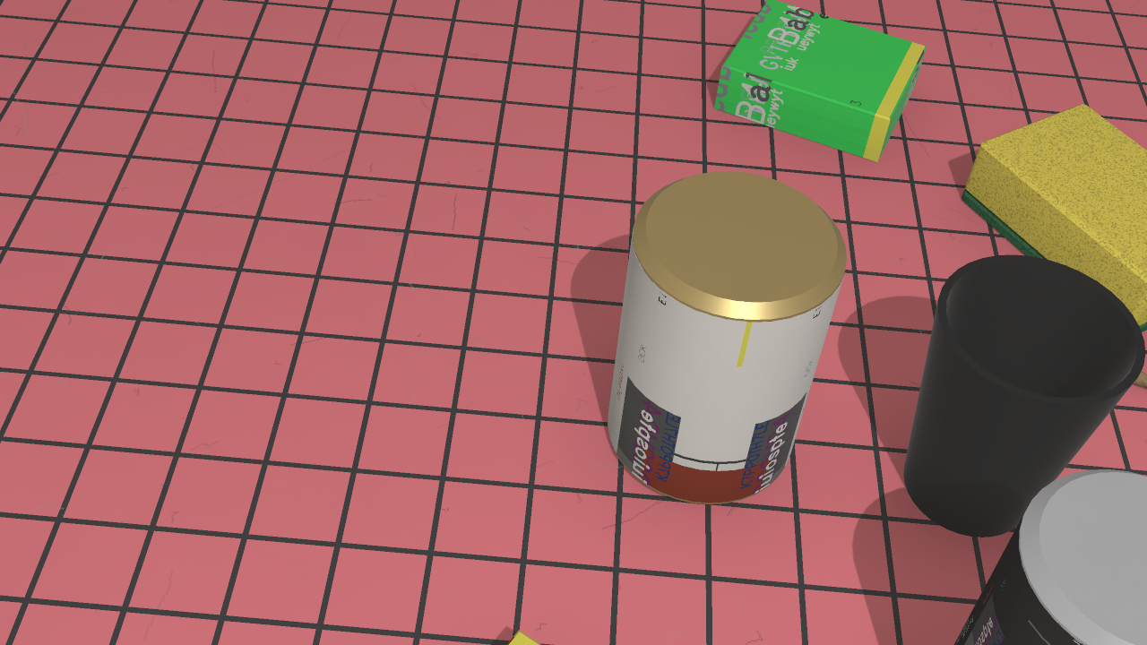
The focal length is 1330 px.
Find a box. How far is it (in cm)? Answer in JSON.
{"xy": [820, 79], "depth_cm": 66.1}
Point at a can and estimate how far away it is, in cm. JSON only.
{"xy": [720, 333], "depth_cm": 43.8}
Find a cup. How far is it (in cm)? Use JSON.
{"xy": [996, 423], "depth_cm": 45.2}
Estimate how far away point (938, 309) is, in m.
0.462
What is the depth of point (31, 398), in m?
0.525
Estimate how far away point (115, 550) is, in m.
0.479
